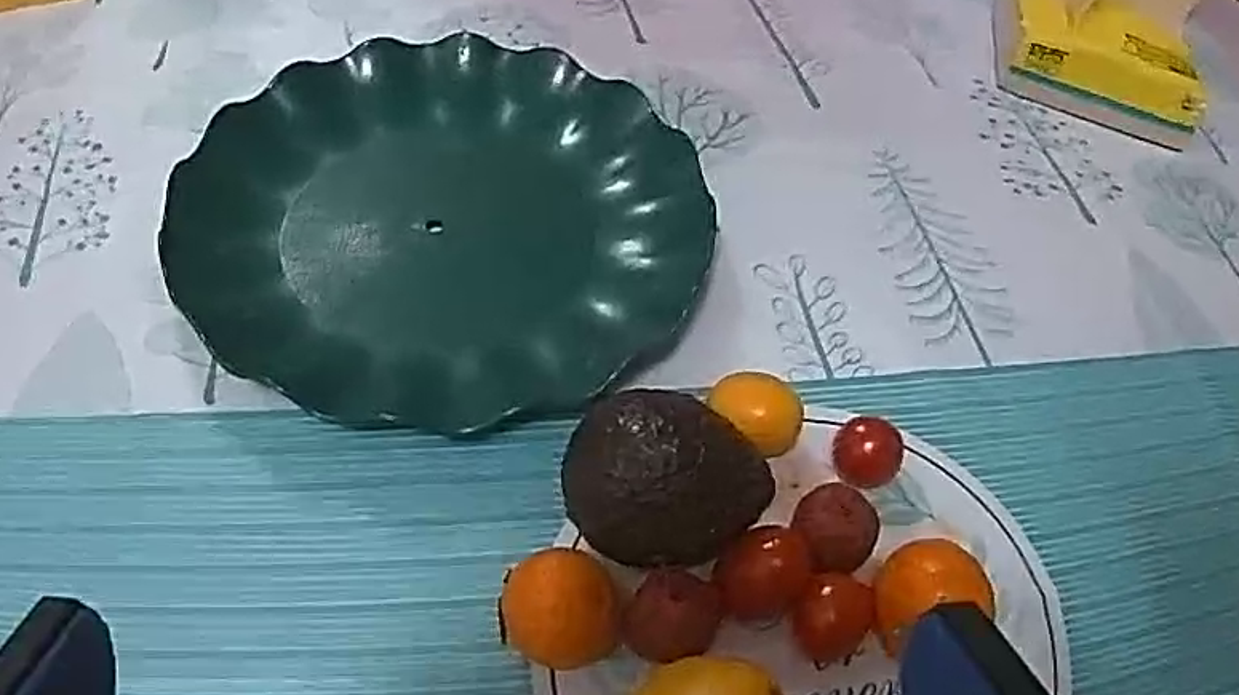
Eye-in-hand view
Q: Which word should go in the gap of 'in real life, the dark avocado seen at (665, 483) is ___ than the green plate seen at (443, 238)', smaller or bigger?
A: smaller
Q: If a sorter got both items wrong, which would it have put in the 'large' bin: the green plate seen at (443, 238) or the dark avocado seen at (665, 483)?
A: the dark avocado
